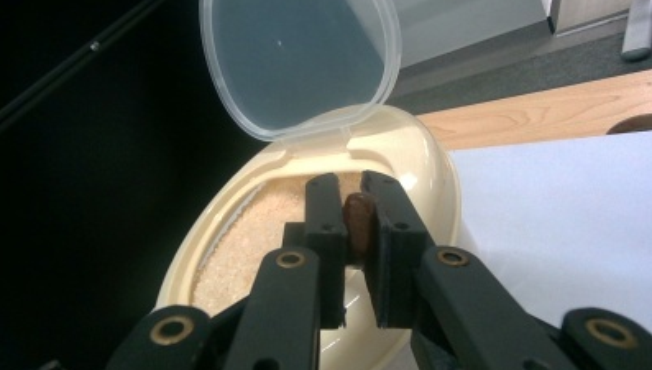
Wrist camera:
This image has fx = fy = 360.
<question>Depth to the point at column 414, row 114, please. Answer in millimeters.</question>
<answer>1765</answer>
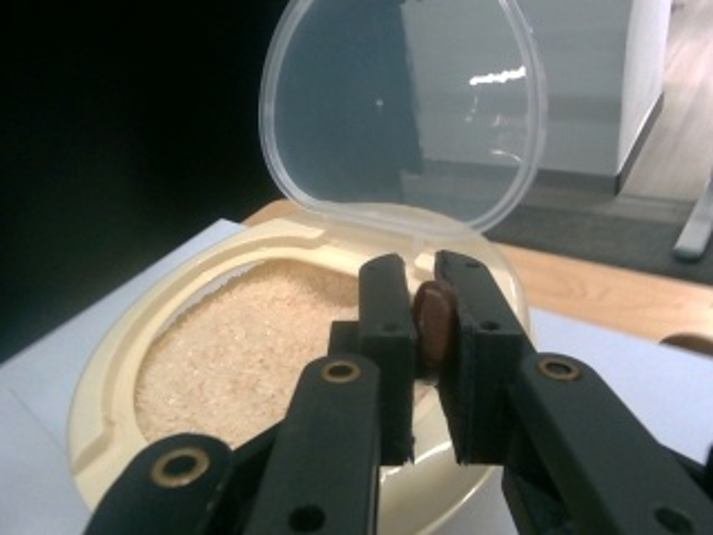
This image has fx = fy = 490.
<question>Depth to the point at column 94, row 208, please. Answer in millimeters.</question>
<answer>1085</answer>
